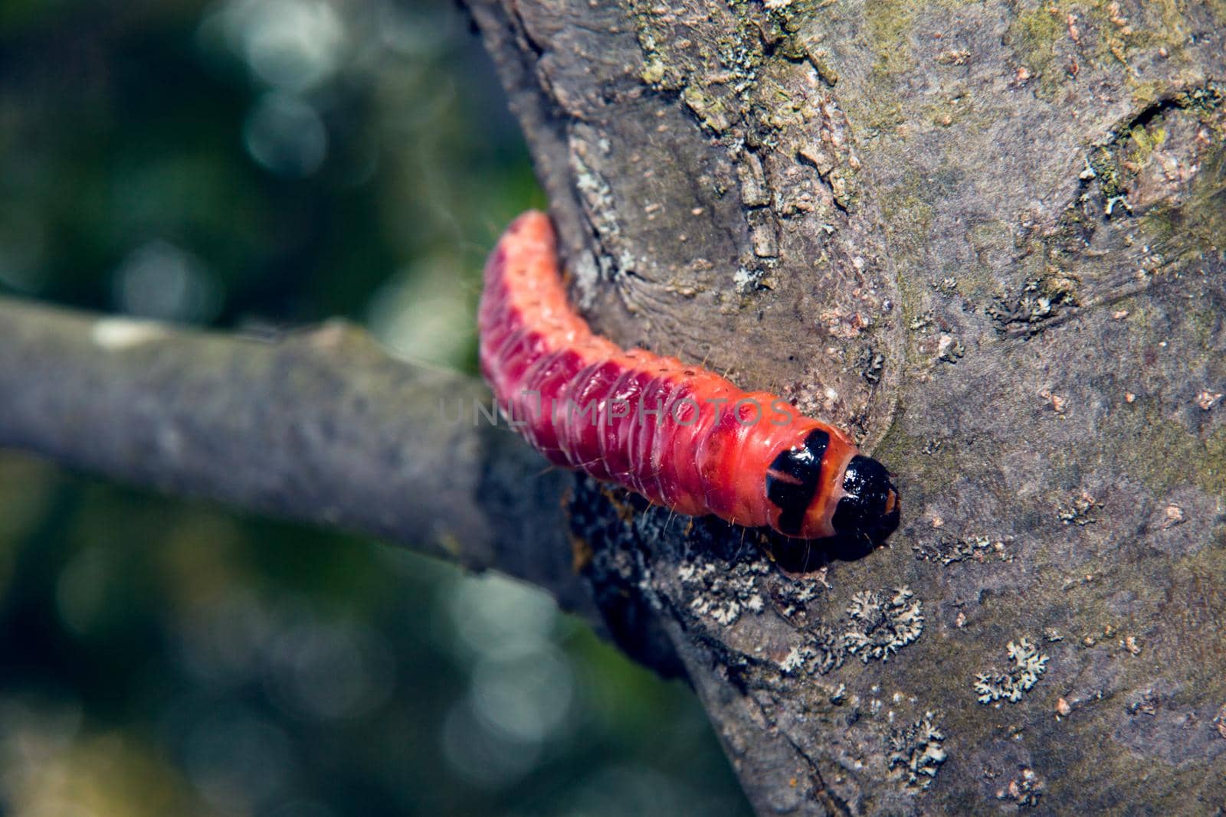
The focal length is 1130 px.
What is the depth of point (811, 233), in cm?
10.7
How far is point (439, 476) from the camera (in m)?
0.152
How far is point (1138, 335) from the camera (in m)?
0.100
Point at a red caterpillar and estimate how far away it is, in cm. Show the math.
Location: (662, 414)
Edges: (482, 312), (883, 535)
Span in the image = √((883 − 482)² + (535 − 312)²) = 459 px
True span ≈ 4.9 cm
Depth = focal length × true span / span in the image = 1130 × 4.9 / 459 = 12.1 cm
